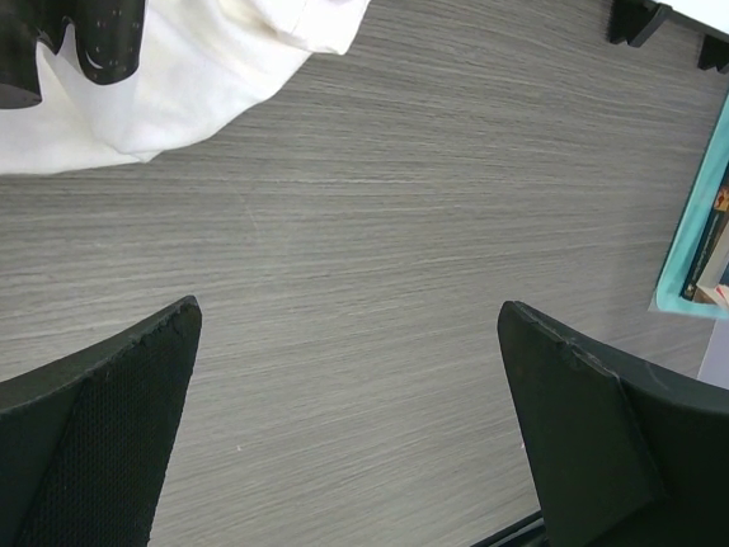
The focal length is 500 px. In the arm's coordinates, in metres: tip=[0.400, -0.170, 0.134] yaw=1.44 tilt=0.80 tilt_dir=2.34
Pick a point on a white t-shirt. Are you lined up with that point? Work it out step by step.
White t-shirt: pixel (240, 10)
Going straight down, the gripper lands at: (224, 226)
Offset right in the picture ≈ 0.004 m
Offset up in the picture ≈ 0.093 m
Picture right, in the arm's axes = (cos(yaw), sin(yaw)) = (cos(1.44), sin(1.44)) = (0.130, 0.991)
Picture up, in the arm's axes = (-sin(yaw), cos(yaw)) = (-0.991, 0.130)
Move = offset right × picture right + offset up × picture up = 0.004 × (0.130, 0.991) + 0.093 × (-0.991, 0.130) = (-0.092, 0.016) m
Target = tip + move = (0.400, -0.170) + (-0.092, 0.016) = (0.308, -0.154) m
Length of the move = √((-0.092)² + 0.016²) = 0.093 m
Lined up (within 0.02 m)? 0.093 ≥ 0.02, so no
